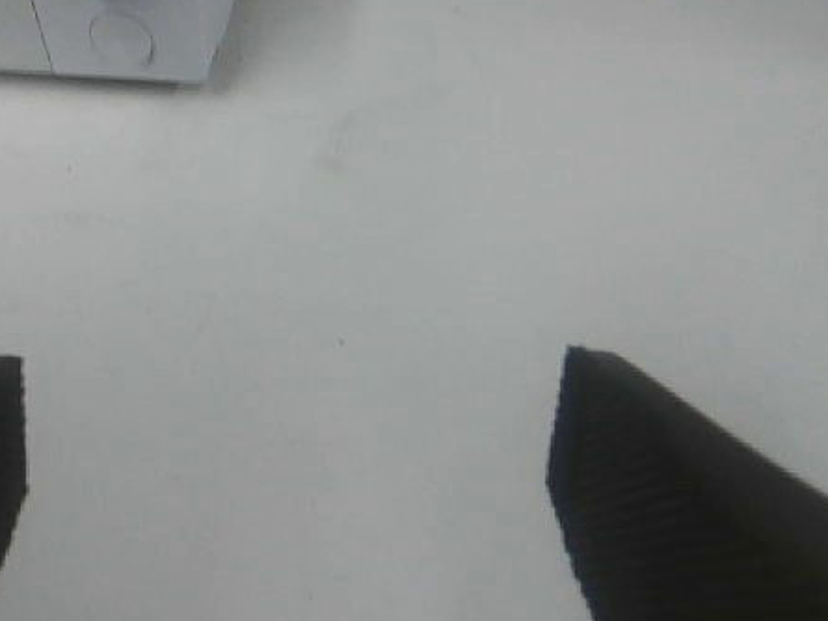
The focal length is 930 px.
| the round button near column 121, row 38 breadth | 3.4 cm |
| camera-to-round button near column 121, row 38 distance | 51.5 cm |
